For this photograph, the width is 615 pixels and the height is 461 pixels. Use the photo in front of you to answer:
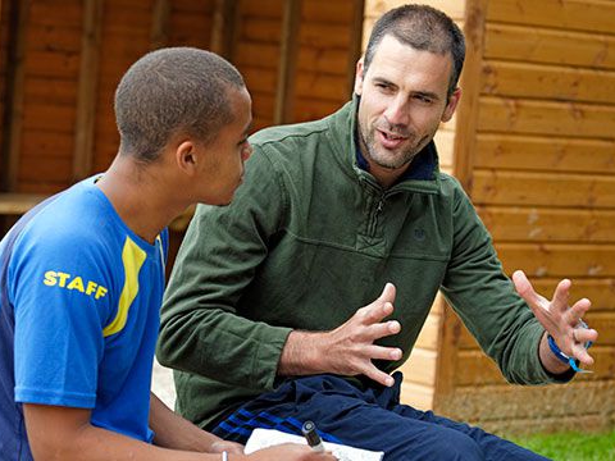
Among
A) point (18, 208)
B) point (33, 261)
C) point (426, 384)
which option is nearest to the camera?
point (33, 261)

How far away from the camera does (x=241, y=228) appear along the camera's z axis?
3.28 m

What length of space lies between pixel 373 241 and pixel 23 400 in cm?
124

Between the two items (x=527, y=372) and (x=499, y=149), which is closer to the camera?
(x=527, y=372)

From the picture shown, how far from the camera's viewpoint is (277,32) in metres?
10.2

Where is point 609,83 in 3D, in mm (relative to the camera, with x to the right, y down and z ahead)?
(1366, -664, 6616)

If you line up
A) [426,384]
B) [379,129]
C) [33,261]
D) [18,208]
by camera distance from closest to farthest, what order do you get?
[33,261]
[379,129]
[426,384]
[18,208]

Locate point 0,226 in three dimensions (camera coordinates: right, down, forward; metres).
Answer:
(-1.99, -0.03, 9.39)

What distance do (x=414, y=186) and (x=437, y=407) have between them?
9.47 ft

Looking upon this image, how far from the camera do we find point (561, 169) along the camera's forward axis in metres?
6.52

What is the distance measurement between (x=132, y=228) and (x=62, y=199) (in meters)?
0.14

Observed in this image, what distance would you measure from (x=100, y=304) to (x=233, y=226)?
84 cm

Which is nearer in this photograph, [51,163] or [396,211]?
[396,211]

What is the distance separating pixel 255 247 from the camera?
329 centimetres

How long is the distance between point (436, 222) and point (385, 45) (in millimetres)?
451

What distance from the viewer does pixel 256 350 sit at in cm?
311

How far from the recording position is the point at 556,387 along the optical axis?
22.0 feet

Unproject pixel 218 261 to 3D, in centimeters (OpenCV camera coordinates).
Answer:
(-20, 7, 324)

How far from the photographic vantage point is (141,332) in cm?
266

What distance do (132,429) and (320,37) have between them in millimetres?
7570

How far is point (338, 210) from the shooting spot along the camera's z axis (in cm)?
342

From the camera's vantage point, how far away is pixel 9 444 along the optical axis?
2.56 metres

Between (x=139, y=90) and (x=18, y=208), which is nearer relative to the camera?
(x=139, y=90)
